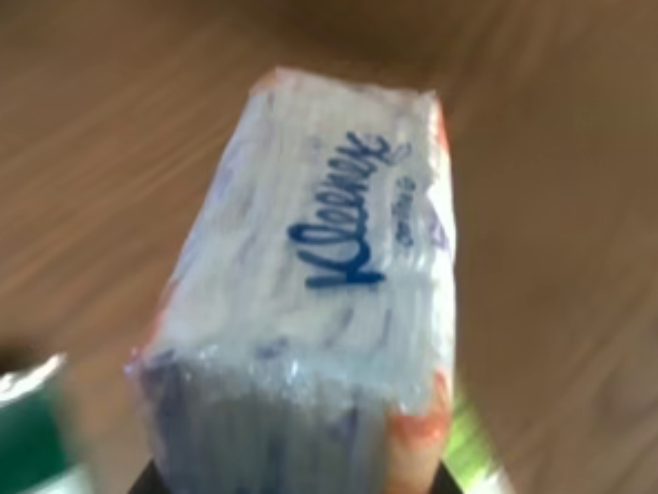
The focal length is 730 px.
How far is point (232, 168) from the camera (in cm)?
7.8
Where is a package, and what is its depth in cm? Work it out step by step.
Position in the image: (292, 366)
Edge pixels: (159, 317), (452, 333)
Apparent size = √((452 - 159)² + (333 - 317)²) = 293 px
Real size ≈ 2.6 cm
Depth = focal length × real size / apparent size = 730 × 2.6 / 293 = 6.5 cm
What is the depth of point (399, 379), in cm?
5.8
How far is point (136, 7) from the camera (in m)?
0.381
